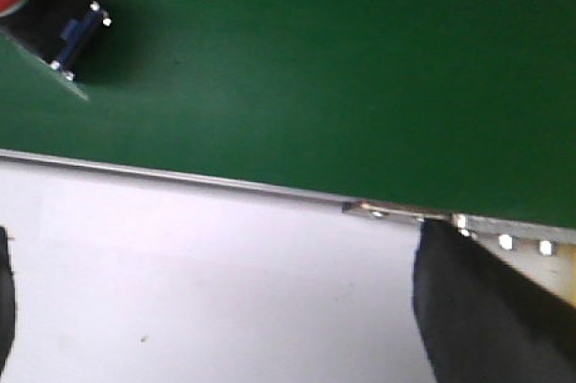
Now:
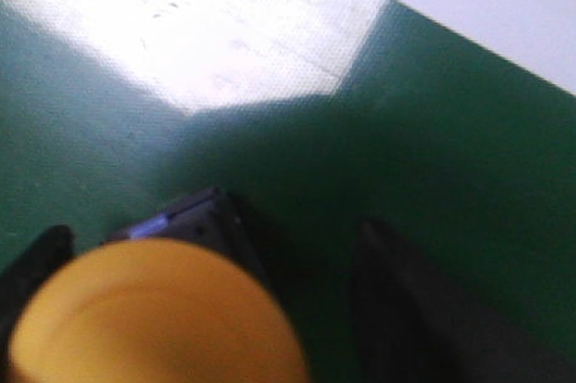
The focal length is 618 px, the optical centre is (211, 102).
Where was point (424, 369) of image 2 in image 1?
on the gripper
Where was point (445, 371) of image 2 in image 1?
on the gripper
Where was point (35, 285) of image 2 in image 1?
on the gripper
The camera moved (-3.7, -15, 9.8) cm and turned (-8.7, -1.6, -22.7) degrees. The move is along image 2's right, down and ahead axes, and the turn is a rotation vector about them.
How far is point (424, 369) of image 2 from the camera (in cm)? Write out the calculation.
Same point in image 1: it moves with the camera, so can't triangulate
Depth ≈ 9.5 cm
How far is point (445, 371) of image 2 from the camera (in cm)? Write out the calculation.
Same point in image 1: it moves with the camera, so can't triangulate
Depth ≈ 8.7 cm
